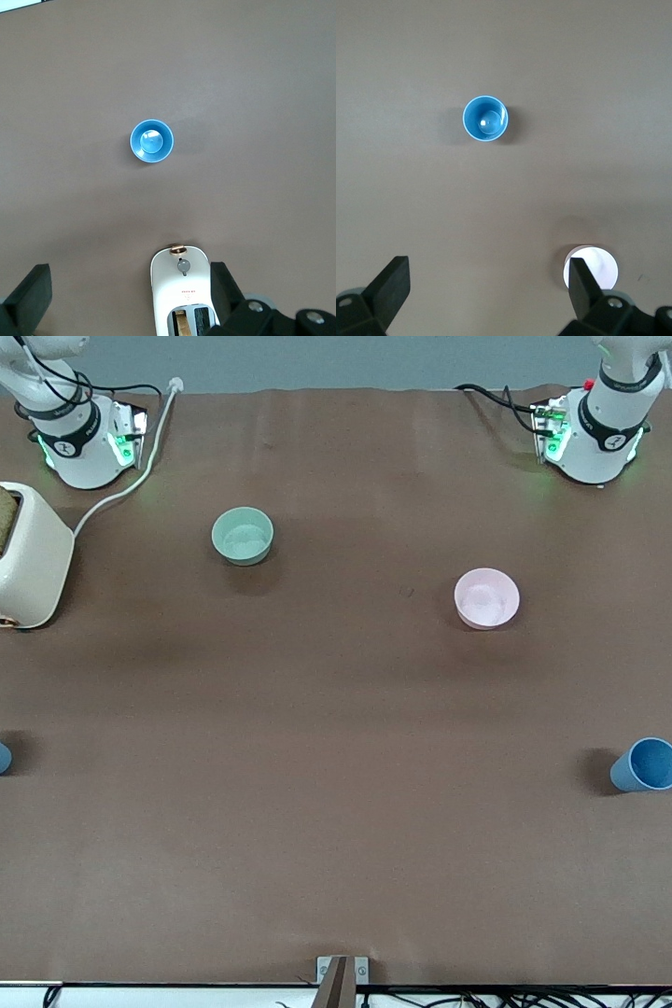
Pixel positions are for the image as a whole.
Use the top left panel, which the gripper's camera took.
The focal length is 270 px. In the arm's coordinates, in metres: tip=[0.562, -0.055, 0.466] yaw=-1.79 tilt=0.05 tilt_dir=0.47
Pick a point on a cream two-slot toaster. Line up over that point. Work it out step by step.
Cream two-slot toaster: pixel (184, 294)
Where the gripper would land: (149, 179)
Gap right in the picture: about 0.064 m
Gap up in the picture: about -0.185 m
Picture right, in the arm's axes = (cos(yaw), sin(yaw)) = (cos(-1.79), sin(-1.79)) = (-0.217, -0.976)
Picture up, in the arm's axes = (-sin(yaw), cos(yaw)) = (0.976, -0.217)
Move = gap right * picture right + gap up * picture up = 0.064 * (-0.217, -0.976) + (-0.185) * (0.976, -0.217) = (-0.194, -0.022) m
Target = tip + move = (0.562, -0.055) + (-0.194, -0.022) = (0.368, -0.077) m
Distance to move = sqrt((-0.194)^2 + (-0.022)^2) = 0.195 m
Already lined up (within 0.02 m)? 0.195 >= 0.02, so no
